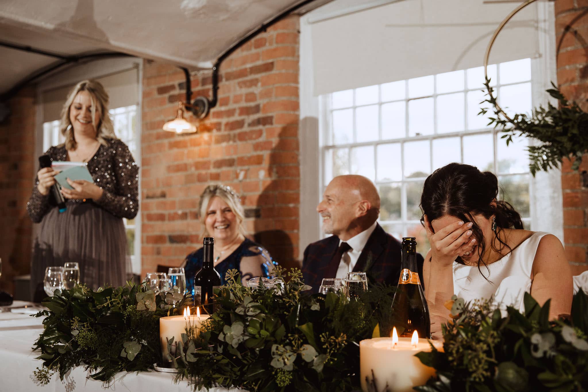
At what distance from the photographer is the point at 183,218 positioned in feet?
13.1

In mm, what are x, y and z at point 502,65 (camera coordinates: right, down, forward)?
(1208, -758, 3027)

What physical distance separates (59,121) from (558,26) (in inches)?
174

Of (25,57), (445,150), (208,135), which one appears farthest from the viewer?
(25,57)

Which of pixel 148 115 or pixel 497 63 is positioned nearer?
pixel 497 63

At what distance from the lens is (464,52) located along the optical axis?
9.77 ft

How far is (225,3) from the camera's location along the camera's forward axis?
3141mm

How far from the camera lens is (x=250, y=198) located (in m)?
3.67

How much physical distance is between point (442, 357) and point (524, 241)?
37.6 inches

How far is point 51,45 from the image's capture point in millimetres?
4473

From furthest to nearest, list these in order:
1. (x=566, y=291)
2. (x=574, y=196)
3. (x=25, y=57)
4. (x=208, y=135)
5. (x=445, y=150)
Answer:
1. (x=25, y=57)
2. (x=208, y=135)
3. (x=445, y=150)
4. (x=574, y=196)
5. (x=566, y=291)

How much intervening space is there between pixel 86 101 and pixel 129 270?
0.98 metres

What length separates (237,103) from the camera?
3777 millimetres

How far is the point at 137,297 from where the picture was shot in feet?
3.45

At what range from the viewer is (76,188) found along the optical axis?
2.49 metres

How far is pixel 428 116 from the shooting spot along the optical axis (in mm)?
3291

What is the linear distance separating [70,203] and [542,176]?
2503 mm

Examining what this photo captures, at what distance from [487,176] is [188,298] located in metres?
0.96

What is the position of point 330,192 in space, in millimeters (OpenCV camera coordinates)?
(180, -18, 2566)

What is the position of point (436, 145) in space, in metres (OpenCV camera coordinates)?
(0.89, -0.31, 3.25)

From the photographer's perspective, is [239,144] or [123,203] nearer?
[123,203]

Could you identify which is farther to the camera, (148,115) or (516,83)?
(148,115)

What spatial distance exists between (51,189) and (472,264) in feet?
6.73
